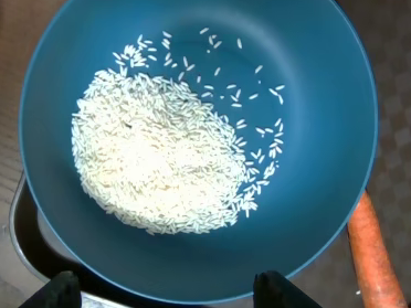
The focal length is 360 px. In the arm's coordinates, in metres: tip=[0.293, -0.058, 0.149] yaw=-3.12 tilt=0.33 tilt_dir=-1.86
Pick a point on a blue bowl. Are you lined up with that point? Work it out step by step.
Blue bowl: at (311, 95)
Where the gripper would land: (144, 183)
Offset right in the picture ≈ 0.108 m
Offset up in the picture ≈ 0.059 m
Picture right, in the arm's axes = (cos(yaw), sin(yaw)) = (cos(-3.12), sin(-3.12)) = (-1.000, -0.022)
Picture up, in the arm's axes = (-sin(yaw), cos(yaw)) = (0.022, -1.000)
Move = offset right × picture right + offset up × picture up = 0.108 × (-1.000, -0.022) + 0.059 × (0.022, -1.000) = (-0.107, -0.061) m
Target = tip + move = (0.293, -0.058) + (-0.107, -0.061) = (0.186, -0.119) m
Length of the move = √((-0.107)² + (-0.061)²) = 0.123 m
Lined up (within 0.02 m)? 0.123 ≥ 0.02, so no
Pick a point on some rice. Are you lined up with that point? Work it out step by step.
Rice: at (155, 157)
Where the gripper would land: (144, 183)
Offset right in the picture ≈ 0.008 m
Offset up in the picture ≈ 0.018 m
Picture right, in the arm's axes = (cos(yaw), sin(yaw)) = (cos(-3.12), sin(-3.12)) = (-1.000, -0.022)
Picture up, in the arm's axes = (-sin(yaw), cos(yaw)) = (0.022, -1.000)
Move = offset right × picture right + offset up × picture up = 0.008 × (-1.000, -0.022) + 0.018 × (0.022, -1.000) = (-0.008, -0.018) m
Target = tip + move = (0.293, -0.058) + (-0.008, -0.018) = (0.285, -0.076) m
Length of the move = √((-0.008)² + (-0.018)²) = 0.01970 m
Lined up (within 0.02 m)? 0.01970 < 0.02, so yes
